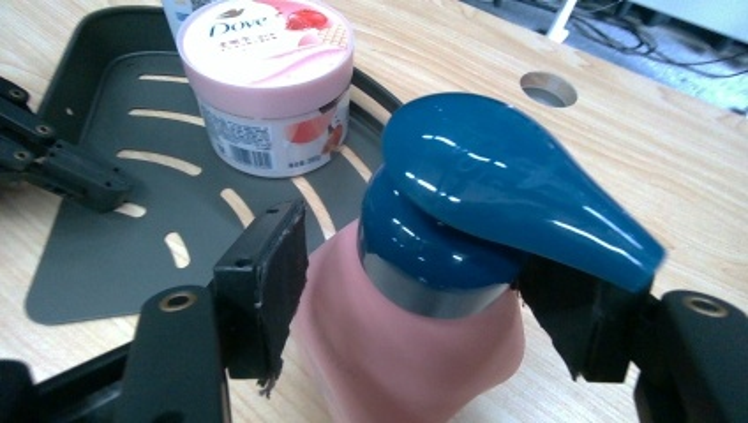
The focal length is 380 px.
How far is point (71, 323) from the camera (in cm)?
18.2
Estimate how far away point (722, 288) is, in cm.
22.7
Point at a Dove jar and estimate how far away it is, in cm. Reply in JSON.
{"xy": [265, 48], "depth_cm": 20.5}
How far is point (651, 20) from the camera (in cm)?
166.9
